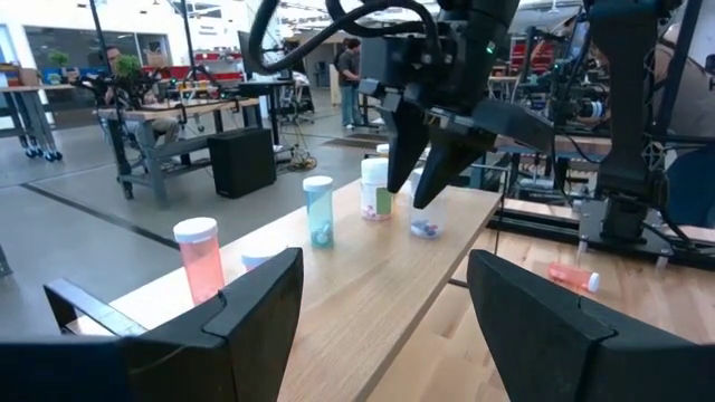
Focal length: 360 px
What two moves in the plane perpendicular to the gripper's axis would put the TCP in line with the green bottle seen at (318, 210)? Go 4.8 cm left and 6.1 cm down.
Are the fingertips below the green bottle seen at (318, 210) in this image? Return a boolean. True.
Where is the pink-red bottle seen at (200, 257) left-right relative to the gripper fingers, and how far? My estimate is 11.6 cm left.
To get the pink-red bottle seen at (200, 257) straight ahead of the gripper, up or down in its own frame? Shift down.
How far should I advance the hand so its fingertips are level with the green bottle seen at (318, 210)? I'd say 20.8 cm.
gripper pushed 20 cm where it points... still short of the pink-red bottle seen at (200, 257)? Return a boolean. False
